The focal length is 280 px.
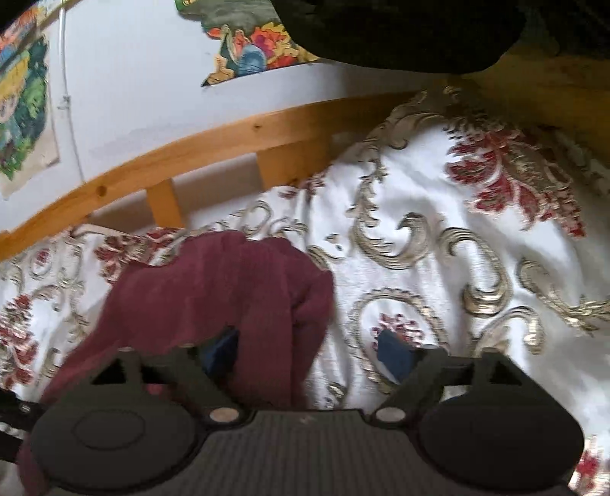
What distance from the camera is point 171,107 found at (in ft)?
1.322

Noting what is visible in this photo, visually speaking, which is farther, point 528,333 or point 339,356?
point 339,356

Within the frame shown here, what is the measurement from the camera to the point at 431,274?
7.54 inches

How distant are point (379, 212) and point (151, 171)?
357 mm

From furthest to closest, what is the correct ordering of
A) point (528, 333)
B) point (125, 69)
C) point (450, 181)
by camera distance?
point (125, 69), point (450, 181), point (528, 333)

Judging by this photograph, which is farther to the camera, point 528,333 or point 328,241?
point 328,241

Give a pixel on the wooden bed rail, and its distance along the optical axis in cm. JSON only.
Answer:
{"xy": [214, 149], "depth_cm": 38.6}

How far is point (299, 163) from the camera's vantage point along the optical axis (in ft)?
1.351

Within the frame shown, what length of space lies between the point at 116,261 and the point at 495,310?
0.481 meters

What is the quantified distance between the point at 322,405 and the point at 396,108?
348mm

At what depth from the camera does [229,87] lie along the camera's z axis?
1.328 feet

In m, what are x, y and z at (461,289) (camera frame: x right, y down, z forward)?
(0.103, 0.016, 0.171)

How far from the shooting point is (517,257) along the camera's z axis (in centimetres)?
15.7

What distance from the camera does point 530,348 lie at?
115mm

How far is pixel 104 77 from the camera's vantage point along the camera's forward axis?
34.8 cm

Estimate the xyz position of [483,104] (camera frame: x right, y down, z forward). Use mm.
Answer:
(209, -192, 249)

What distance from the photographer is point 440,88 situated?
0.934ft

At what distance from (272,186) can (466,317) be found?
0.343 metres
